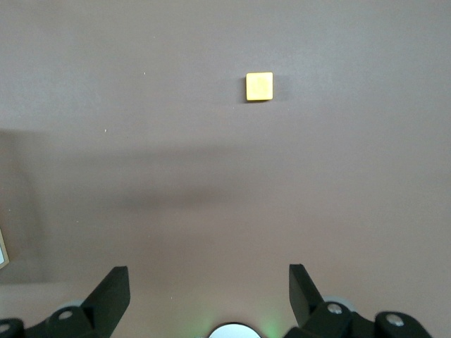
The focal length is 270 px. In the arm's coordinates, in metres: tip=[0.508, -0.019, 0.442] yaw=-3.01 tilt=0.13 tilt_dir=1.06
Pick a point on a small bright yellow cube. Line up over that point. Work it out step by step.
Small bright yellow cube: pixel (258, 82)
Where the gripper would land: (236, 152)
Error right in the image ≈ 0.045 m
Error up in the image ≈ 0.145 m
Image right, in the arm's axes = (cos(yaw), sin(yaw)) = (cos(-3.01), sin(-3.01)) = (-0.991, -0.131)
Image up, in the arm's axes = (-sin(yaw), cos(yaw)) = (0.131, -0.991)
Move = error right × image right + error up × image up = 0.045 × (-0.991, -0.131) + 0.145 × (0.131, -0.991) = (-0.026, -0.150) m
New position = tip + move = (0.508, -0.019) + (-0.026, -0.150) = (0.482, -0.169) m
Distance to move = √((-0.026)² + (-0.150)²) = 0.152 m
Lined up before moving (within 0.02 m)? 0.152 ≥ 0.02, so no
